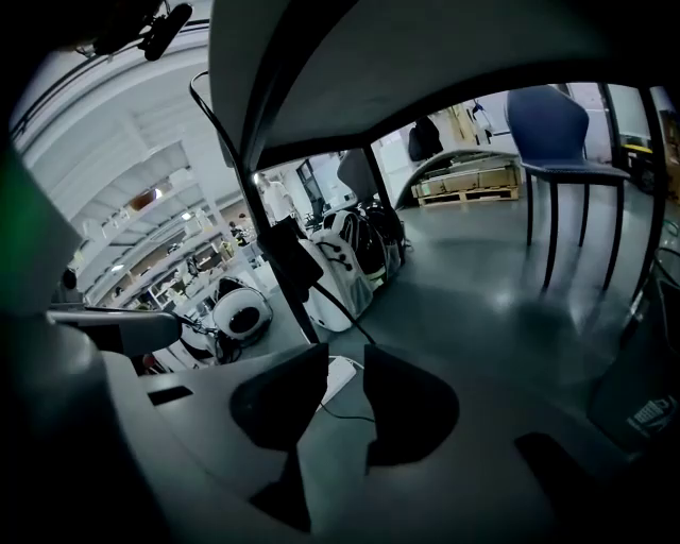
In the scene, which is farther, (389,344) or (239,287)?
(239,287)

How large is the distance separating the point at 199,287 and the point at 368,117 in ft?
5.519

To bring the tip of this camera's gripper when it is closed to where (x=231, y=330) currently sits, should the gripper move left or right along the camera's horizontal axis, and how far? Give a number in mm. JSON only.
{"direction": "left", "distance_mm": 603}

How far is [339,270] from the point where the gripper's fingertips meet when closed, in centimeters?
51.3

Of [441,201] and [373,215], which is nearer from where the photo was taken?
[373,215]

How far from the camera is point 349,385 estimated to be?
44.4 cm

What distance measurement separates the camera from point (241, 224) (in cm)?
511.5

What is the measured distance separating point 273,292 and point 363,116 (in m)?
1.480

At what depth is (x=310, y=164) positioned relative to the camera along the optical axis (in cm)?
494.5

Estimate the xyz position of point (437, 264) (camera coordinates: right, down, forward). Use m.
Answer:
(0.506, -0.009, 0.810)

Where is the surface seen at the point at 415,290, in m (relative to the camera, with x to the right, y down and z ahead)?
(0.332, 0.116, 0.710)

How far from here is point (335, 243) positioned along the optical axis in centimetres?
64.0

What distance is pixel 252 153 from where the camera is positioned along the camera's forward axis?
261 millimetres

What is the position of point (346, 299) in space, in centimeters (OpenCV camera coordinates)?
(0.9, 13.2, 62.8)

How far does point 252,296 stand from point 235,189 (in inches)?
238.01

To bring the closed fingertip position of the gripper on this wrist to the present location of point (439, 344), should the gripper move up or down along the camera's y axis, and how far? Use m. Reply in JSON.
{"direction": "down", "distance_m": 0.203}

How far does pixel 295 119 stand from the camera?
28.8cm

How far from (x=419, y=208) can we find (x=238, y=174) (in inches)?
78.30

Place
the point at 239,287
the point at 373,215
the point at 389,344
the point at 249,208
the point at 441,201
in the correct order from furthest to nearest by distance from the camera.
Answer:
the point at 441,201 → the point at 239,287 → the point at 373,215 → the point at 389,344 → the point at 249,208

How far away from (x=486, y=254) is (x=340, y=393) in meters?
0.929

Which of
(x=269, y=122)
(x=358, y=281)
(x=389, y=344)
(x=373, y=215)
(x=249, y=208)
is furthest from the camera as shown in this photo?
(x=373, y=215)

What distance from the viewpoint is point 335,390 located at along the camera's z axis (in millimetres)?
439

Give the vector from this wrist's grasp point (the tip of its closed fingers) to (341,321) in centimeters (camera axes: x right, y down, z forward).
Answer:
(-0.5, 17.4, 52.7)

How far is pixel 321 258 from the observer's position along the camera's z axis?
1.961 feet

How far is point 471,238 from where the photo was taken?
869 millimetres

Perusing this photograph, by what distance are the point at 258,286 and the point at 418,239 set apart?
1.364 m

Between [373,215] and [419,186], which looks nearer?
[373,215]
